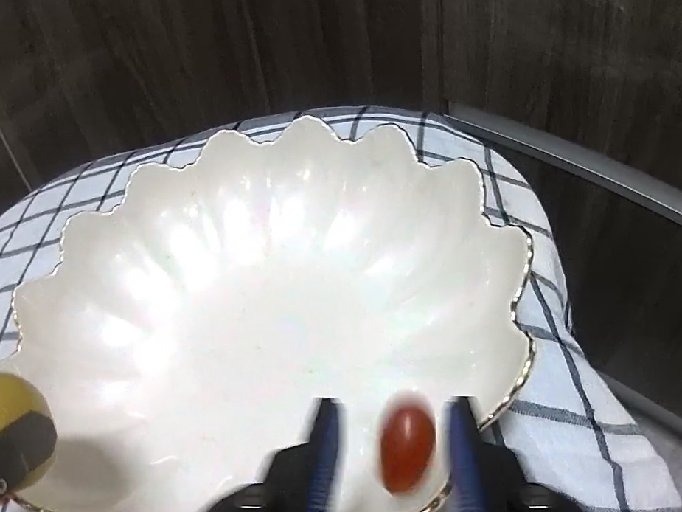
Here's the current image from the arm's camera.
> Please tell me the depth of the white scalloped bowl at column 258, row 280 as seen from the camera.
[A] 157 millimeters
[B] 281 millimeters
B
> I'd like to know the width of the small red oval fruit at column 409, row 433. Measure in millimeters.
16 millimeters
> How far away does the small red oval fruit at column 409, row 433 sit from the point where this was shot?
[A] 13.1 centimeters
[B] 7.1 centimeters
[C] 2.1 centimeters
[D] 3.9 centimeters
A
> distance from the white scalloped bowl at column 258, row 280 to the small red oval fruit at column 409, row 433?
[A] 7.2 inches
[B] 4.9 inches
A
